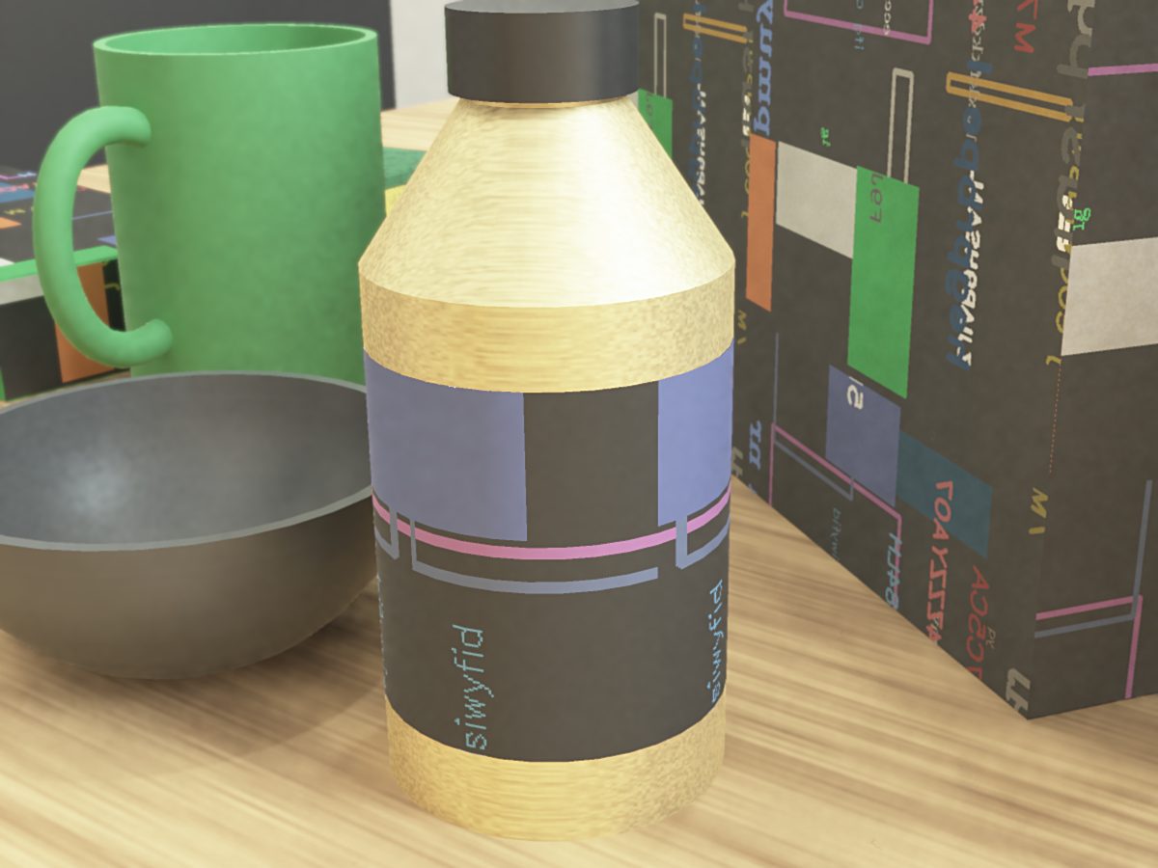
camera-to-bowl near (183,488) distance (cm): 36.5
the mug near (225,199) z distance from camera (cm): 42.9
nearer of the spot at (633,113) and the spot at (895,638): spot at (633,113)
